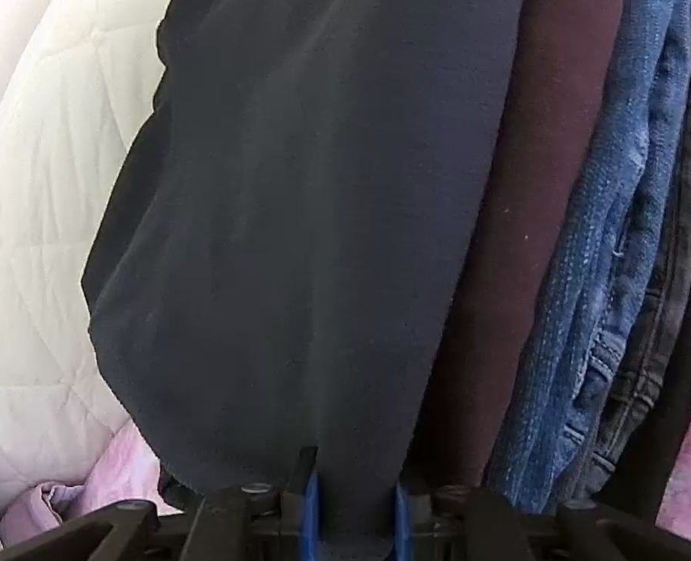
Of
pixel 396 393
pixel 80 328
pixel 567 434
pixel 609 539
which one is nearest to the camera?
pixel 609 539

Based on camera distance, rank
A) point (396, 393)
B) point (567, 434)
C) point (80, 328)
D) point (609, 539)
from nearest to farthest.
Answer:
point (609, 539) → point (396, 393) → point (567, 434) → point (80, 328)

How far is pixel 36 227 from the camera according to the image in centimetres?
49.1

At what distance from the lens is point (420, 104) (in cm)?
12.9

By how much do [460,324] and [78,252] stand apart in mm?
474

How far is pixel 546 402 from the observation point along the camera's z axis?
0.155m

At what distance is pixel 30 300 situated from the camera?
52.5 centimetres

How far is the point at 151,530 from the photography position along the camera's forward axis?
0.304 feet

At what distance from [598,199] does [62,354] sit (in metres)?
0.574

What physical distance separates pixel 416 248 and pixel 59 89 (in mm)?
449

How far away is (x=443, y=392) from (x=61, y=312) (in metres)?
0.512

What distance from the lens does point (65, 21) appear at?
0.423 metres

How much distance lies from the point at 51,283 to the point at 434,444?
1.639ft

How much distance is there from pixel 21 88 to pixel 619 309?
507mm

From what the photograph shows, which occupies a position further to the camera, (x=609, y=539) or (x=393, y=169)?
(x=393, y=169)

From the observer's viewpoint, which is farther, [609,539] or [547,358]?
[547,358]

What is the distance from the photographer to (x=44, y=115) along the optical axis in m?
0.450

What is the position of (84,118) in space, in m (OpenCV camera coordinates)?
(-0.233, -0.149, 0.460)

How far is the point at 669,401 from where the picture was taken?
0.604ft

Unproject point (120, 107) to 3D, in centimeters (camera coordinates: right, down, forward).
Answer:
(-20.0, -15.7, 46.6)

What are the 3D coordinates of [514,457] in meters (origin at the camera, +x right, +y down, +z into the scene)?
(0.048, 0.050, 0.152)

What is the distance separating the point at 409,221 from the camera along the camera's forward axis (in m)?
0.127
